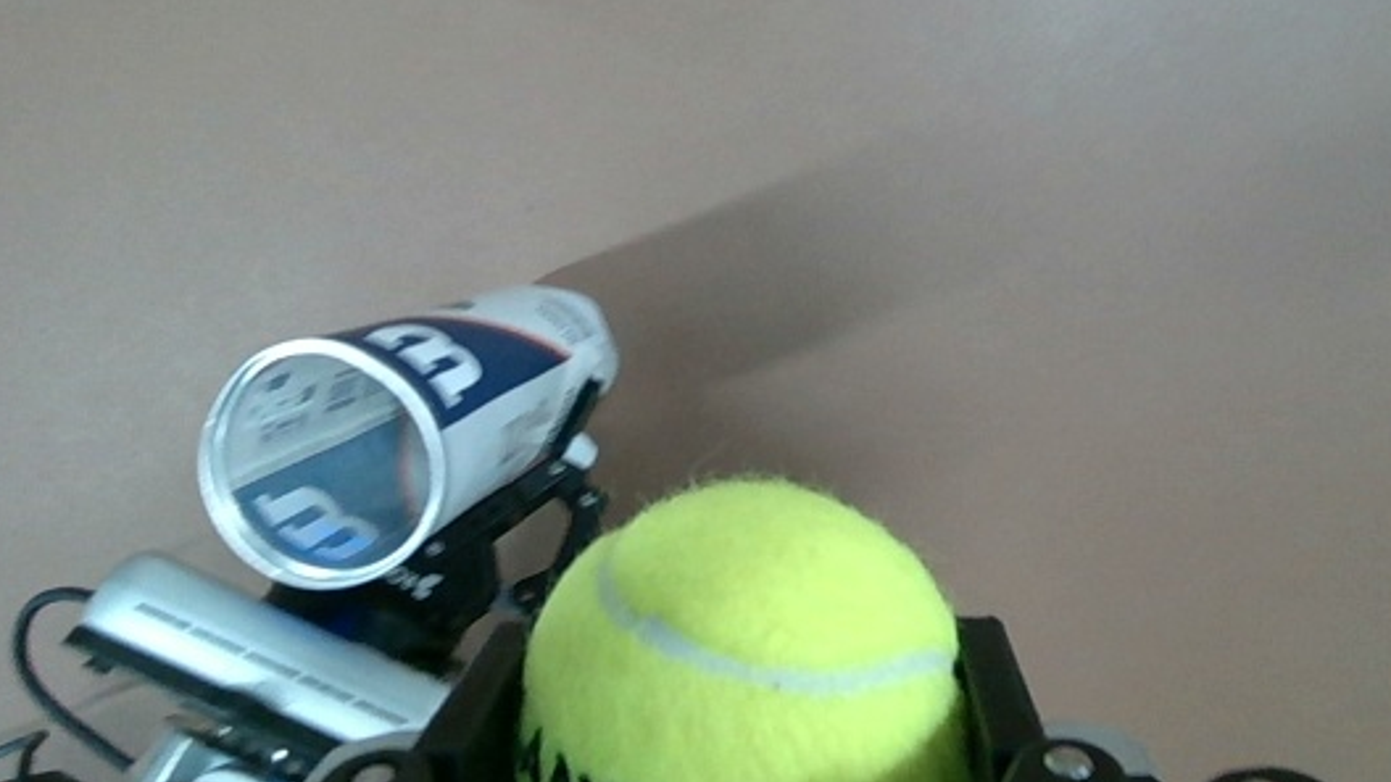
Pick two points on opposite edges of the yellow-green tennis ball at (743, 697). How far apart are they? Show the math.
True size ≈ 5.4 cm
Endpoints: (525, 697), (957, 697)
Size in the image = 957 - 525 = 432 px
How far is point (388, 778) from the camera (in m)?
0.110
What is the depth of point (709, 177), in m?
0.492
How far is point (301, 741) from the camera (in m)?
0.317
